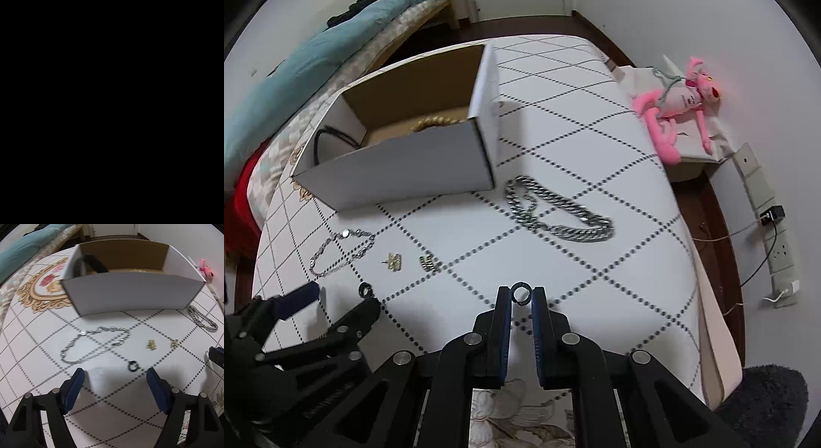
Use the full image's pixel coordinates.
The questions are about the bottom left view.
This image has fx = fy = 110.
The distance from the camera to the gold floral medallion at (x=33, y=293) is 0.189 m.
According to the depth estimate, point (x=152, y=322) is 0.144 m from the camera.
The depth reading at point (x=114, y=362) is 0.127 m.
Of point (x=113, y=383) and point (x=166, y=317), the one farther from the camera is point (x=166, y=317).
